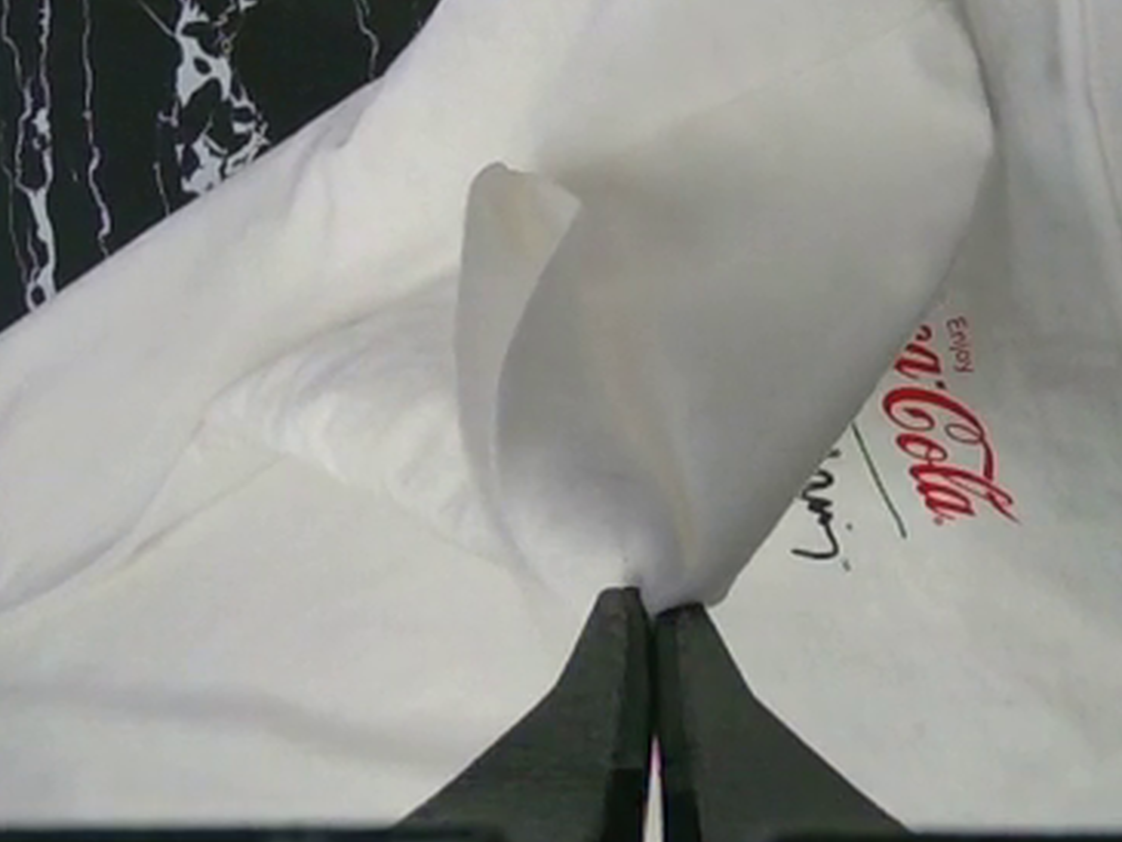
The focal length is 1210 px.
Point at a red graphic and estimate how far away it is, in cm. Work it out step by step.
Pixel: (945, 437)
Edges: (903, 453), (979, 419)
Apparent span = √((979 − 903)² + (453 − 419)²) = 83 px
Physical span ≈ 1.8 cm
Distance from the camera = focal length × physical span / apparent span = 1210 × 1.8 / 83 = 26.2 cm
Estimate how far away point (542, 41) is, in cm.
29.2
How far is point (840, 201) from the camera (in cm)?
23.8
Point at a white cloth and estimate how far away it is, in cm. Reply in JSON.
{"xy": [834, 112], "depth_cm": 24.9}
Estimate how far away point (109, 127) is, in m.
0.417
